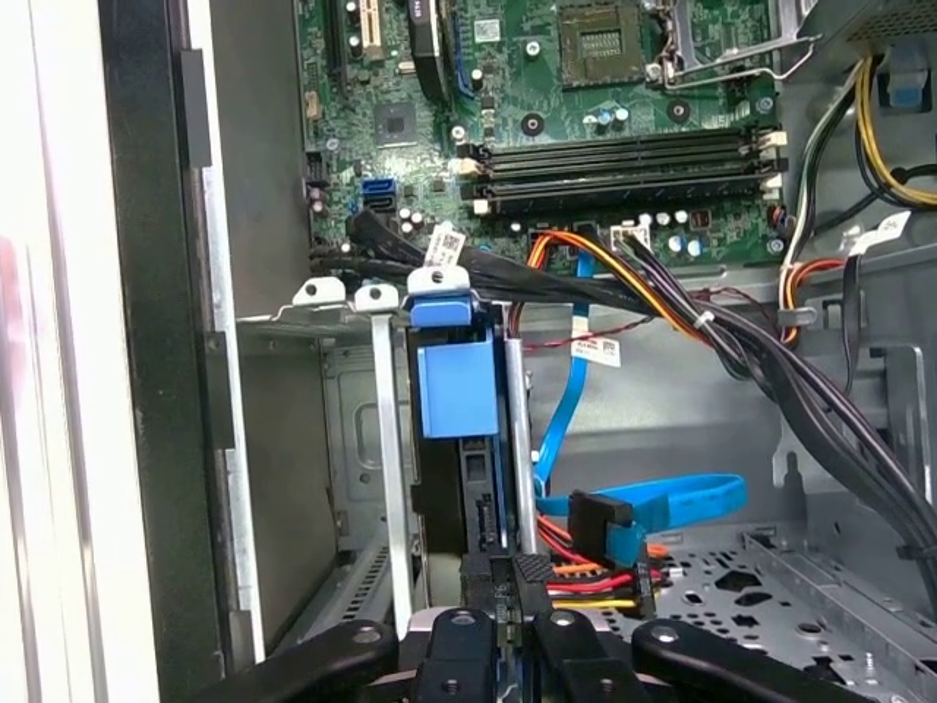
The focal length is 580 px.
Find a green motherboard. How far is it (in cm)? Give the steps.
Pixel: (545, 73)
Opposite edges: (306, 133), (750, 133)
Size in pixels = 750 − 306 = 444 px
Physical size ≈ 22.6 cm
Distance from the camera = focal length × physical size ÷ size in pixels = 580 × 22.6 ÷ 444 = 29.5 cm
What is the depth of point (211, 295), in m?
0.156
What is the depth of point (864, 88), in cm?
27.4
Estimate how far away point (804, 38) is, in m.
0.267
